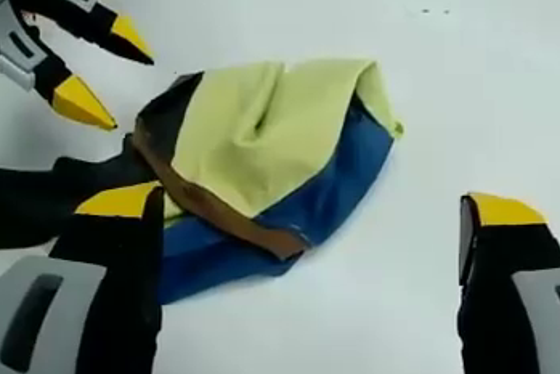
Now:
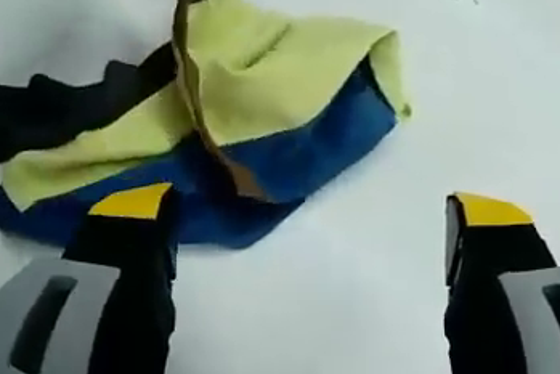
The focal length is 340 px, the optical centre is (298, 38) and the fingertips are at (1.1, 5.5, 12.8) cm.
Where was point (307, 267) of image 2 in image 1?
[333, 293]
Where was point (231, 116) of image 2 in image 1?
[253, 187]
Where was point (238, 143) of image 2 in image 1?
[267, 209]
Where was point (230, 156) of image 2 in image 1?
[261, 224]
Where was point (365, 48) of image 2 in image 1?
[352, 84]
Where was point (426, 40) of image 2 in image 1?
[403, 60]
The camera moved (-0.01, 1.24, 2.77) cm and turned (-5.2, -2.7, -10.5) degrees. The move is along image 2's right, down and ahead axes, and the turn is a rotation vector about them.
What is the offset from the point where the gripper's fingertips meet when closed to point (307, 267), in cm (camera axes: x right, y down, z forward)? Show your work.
Same point in image 1: (333, 293)
Lens distortion: too large to triangulate
Depth ~ 15.1 cm
Right of the camera ~ 0.5 cm
Down from the camera ~ 12.2 cm
From the fingertips = (right, down, depth) - fingertips = (0.5, 12.2, 15.1) - (1.1, 5.5, 12.8) = (-0.6, 6.7, 2.3) cm
Between the fingers? no
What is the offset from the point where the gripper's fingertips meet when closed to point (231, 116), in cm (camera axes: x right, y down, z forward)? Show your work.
Same point in image 1: (253, 187)
Lens distortion: too large to triangulate
Depth ~ 18.9 cm
Right of the camera ~ -3.8 cm
Down from the camera ~ 4.5 cm
From the fingertips = (right, down, depth) - fingertips = (-3.8, 4.5, 18.9) - (1.1, 5.5, 12.8) = (-4.9, -1.0, 6.1) cm
Between the fingers? no
